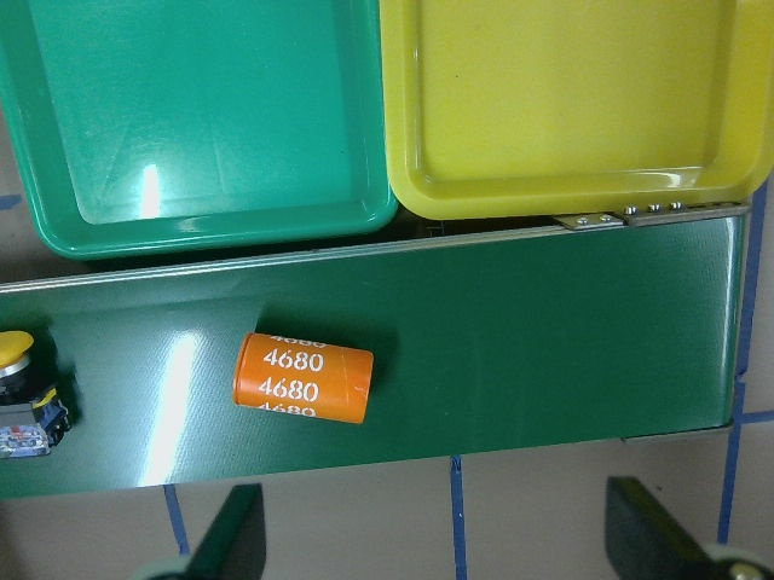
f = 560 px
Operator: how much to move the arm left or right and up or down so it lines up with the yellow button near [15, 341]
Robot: 245 mm to the left and 5 mm up
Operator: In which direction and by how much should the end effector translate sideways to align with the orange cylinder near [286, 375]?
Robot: 74 mm to the left
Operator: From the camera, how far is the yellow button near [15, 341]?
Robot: 348 mm
